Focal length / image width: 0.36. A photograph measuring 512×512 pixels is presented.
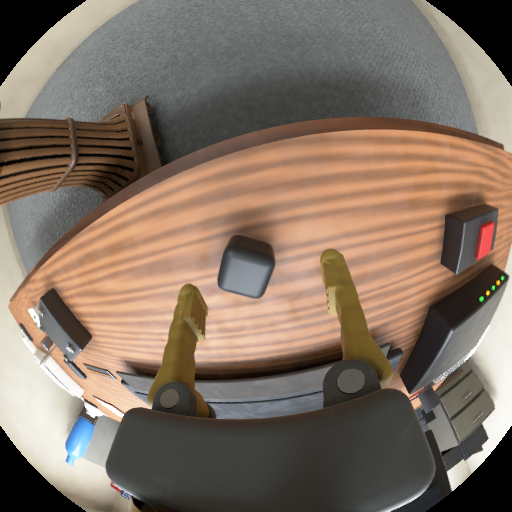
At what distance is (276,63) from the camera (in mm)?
598

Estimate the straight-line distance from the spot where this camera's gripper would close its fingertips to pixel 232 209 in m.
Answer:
0.095

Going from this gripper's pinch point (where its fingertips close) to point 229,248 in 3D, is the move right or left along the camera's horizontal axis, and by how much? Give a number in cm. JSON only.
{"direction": "left", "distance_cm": 2.6}

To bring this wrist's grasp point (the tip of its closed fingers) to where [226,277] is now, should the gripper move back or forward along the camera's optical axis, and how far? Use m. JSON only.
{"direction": "forward", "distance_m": 0.033}

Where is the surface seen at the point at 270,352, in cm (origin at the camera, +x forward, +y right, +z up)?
(28.0, 2.4, -16.2)

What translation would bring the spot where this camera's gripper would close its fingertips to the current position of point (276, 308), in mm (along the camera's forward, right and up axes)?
(107, 25, -50)

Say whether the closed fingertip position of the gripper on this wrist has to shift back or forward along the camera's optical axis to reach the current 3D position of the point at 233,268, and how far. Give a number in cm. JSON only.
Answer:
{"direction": "forward", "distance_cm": 2.9}

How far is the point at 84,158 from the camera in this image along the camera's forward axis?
37.9cm

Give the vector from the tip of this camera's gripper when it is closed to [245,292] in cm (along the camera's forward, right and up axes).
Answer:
(3.9, -1.3, -1.4)

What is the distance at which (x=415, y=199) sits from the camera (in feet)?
0.571

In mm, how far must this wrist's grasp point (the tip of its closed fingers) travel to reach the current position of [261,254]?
37

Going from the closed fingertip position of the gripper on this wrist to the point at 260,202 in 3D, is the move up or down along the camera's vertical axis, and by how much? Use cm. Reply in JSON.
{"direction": "up", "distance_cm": 7.7}

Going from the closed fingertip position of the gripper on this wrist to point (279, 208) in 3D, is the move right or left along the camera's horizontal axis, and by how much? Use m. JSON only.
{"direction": "right", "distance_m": 0.022}

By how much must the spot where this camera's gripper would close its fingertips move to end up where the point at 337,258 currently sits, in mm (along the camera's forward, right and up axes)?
(-24, 49, 19)

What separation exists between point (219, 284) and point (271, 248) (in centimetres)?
6.3

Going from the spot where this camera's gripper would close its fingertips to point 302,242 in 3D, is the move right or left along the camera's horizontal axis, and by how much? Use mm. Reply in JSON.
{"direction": "right", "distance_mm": 50}

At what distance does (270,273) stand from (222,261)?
0.148 feet

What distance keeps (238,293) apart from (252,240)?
5.5 cm

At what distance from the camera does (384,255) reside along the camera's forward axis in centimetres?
20.7

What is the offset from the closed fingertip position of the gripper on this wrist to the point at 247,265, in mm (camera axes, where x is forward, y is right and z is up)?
(27, -10, 12)
